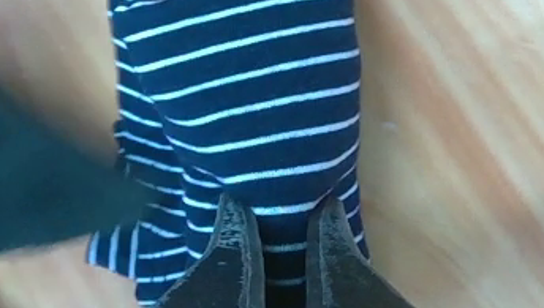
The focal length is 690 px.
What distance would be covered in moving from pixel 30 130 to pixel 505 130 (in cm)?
13.5

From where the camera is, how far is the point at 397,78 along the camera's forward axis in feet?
0.511

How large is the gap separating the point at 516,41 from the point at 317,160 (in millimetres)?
48

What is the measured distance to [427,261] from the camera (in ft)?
0.544

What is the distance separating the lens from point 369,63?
0.159m

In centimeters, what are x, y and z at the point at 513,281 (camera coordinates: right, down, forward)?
(5.4, 2.9, 15.3)

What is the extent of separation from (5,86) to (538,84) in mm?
196

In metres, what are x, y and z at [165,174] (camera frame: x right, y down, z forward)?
(-0.029, 0.005, 0.189)

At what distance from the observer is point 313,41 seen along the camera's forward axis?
0.135 meters

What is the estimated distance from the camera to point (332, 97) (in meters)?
0.134

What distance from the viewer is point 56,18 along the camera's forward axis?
0.746ft

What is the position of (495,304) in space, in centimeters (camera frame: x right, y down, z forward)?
(5.2, 3.5, 15.8)

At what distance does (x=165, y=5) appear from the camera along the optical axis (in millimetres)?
142

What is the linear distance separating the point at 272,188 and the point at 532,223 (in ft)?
0.192

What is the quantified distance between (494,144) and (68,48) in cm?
14.5

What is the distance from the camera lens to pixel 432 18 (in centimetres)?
14.6

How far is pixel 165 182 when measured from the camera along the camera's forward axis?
0.625ft
